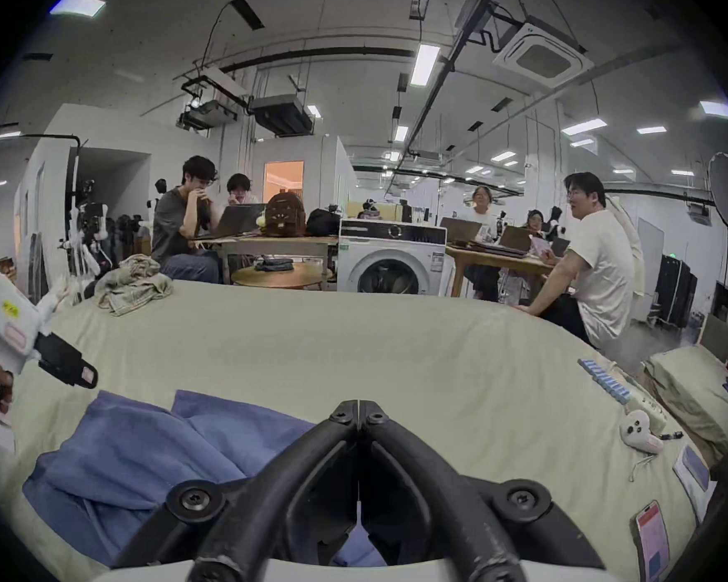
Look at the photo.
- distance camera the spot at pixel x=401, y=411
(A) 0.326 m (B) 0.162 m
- A
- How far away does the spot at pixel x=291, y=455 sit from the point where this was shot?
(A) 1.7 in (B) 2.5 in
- B
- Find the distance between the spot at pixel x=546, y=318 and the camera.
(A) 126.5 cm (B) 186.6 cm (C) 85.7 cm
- C
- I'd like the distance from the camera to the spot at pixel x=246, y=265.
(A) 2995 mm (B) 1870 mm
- B
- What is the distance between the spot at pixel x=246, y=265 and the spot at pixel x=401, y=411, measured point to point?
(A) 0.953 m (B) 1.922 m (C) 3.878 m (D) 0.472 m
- B
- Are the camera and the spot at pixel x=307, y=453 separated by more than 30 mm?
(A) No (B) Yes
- B
